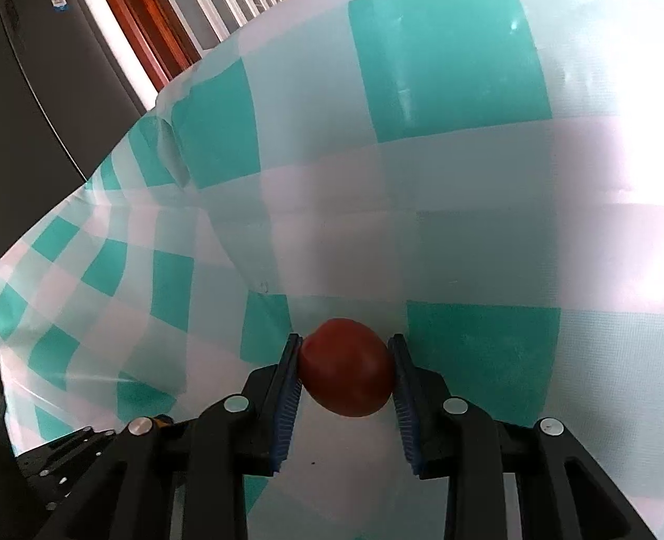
Input: Please determine how far apart the dark red fruit @ <347, 367> and the green-and-white checked cloth @ <449, 74> are.
Output: approximately 3.8 inches
Input: ok so the spot at <136, 318> and the spot at <496, 303>, which one is further away from the camera in this shot
Output: the spot at <136, 318>
Input: Find the depth of the dark red fruit @ <347, 367>.
Output: approximately 4.0 inches
Input: depth of the green-and-white checked cloth @ <449, 74>
Output: approximately 3.1 inches
Input: The spot at <335, 130> or the spot at <215, 275>: which one is nearer the camera?
Output: the spot at <335, 130>
Input: Report the depth value at the spot at <436, 95>.
Output: approximately 3.3 inches
Input: Find the depth of the spot at <251, 477>.
Output: approximately 5.7 inches
Input: What's the depth of the spot at <329, 254> in this frame?
Output: approximately 4.9 inches
